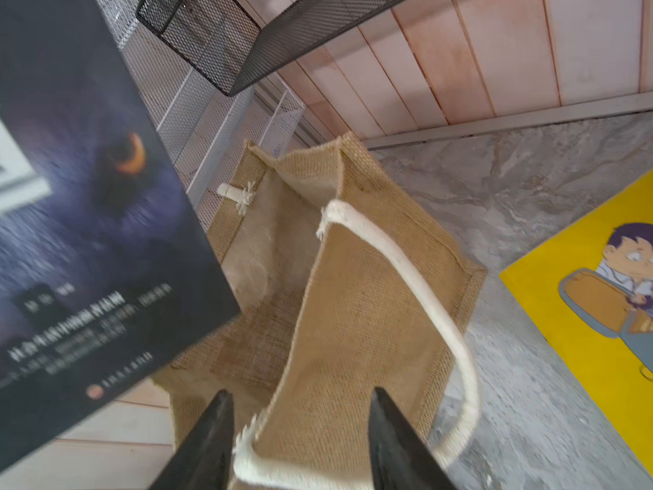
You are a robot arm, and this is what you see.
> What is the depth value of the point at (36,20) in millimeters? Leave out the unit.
100
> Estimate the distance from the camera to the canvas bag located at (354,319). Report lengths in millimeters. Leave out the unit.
228
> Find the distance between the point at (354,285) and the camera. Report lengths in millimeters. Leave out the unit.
220
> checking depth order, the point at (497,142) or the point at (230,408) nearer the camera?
point at (230,408)
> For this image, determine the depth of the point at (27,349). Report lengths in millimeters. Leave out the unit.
118
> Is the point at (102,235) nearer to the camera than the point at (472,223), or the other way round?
point at (102,235)
